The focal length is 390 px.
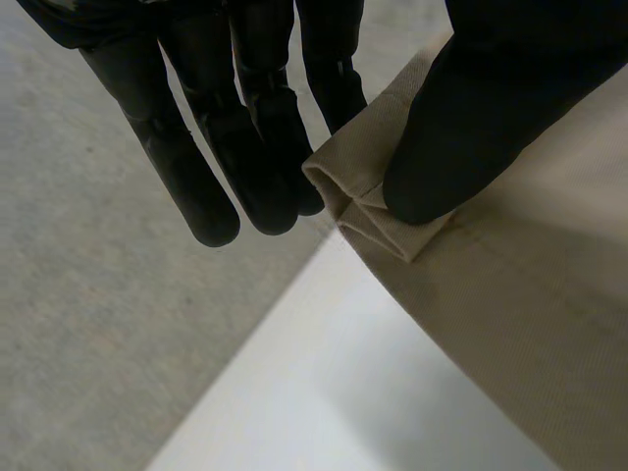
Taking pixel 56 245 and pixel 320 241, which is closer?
pixel 56 245

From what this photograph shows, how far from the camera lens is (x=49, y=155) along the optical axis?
18.29 inches

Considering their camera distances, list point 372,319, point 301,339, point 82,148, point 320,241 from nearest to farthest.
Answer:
point 372,319 < point 301,339 < point 82,148 < point 320,241

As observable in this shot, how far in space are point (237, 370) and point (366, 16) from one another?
1.887 ft

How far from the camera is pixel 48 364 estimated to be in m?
0.465

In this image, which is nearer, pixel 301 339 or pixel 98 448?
pixel 301 339

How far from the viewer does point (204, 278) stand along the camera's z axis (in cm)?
53.1

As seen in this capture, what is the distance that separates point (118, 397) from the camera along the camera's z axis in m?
0.492

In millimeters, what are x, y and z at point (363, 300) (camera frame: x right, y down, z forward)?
(47, 59, 370)

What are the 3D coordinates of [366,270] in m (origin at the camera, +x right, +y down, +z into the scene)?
(0.054, 0.033, 0.405)

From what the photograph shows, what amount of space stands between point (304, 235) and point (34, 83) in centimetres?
39.0

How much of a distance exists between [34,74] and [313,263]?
0.422m

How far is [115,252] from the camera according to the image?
491mm

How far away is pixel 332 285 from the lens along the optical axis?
449 mm

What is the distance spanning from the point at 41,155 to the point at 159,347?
280 millimetres

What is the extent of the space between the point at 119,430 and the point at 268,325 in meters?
0.231

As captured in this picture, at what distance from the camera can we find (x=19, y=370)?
0.454 m

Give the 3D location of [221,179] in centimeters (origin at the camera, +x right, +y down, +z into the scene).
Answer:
(-13.2, -8.4, 54.3)

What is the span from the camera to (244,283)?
551mm

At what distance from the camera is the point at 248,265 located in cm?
55.3

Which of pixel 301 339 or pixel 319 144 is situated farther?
pixel 319 144

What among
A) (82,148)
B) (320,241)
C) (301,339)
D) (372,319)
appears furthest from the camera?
(320,241)

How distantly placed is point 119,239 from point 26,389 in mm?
205
